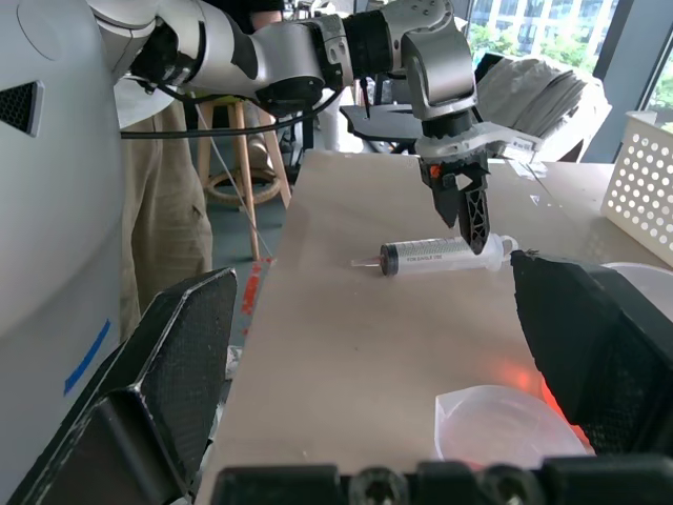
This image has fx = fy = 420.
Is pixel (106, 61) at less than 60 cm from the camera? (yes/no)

yes

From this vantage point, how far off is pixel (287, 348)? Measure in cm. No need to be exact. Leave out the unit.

36

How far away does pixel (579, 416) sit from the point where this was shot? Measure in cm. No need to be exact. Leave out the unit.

7

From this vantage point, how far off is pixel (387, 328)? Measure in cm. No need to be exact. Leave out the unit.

38

